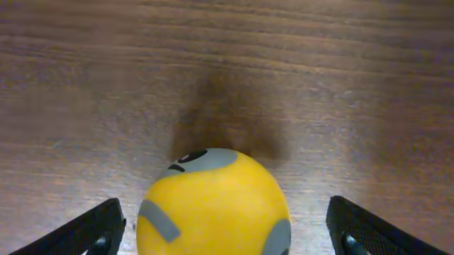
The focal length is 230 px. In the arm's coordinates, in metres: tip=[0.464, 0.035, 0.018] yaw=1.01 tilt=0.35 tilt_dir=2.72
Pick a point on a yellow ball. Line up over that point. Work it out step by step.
Yellow ball: at (212, 205)
Where the gripper would land: (225, 209)
Offset right in the image ≈ -0.003 m
Offset up in the image ≈ 0.012 m
Image right, in the arm's axes = (cos(yaw), sin(yaw)) = (cos(1.01), sin(1.01)) = (0.532, 0.847)
Image up, in the arm's axes = (-sin(yaw), cos(yaw)) = (-0.847, 0.532)
Move = offset right × image right + offset up × image up = -0.003 × (0.532, 0.847) + 0.012 × (-0.847, 0.532) = (-0.012, 0.004) m
Goal = tip + move = (0.464, 0.035) + (-0.012, 0.004) = (0.452, 0.039) m
Length of the move = √((-0.012)² + 0.004²) = 0.013 m
Lined up before moving (within 0.02 m)? 0.013 < 0.02, so yes
